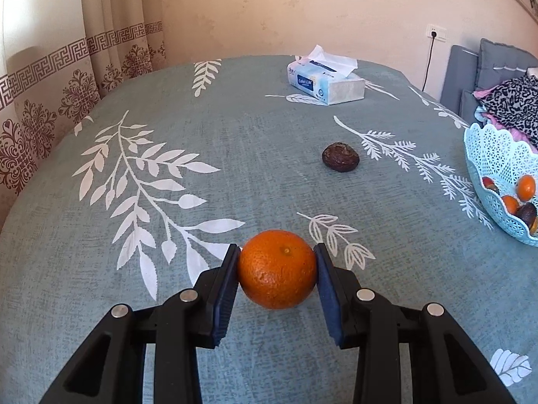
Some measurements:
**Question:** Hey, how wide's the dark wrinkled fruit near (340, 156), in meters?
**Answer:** About 0.04 m

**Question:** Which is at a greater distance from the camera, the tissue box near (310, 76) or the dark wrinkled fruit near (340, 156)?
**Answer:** The tissue box

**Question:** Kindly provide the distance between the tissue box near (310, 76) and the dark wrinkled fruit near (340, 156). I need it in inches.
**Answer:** About 8 in

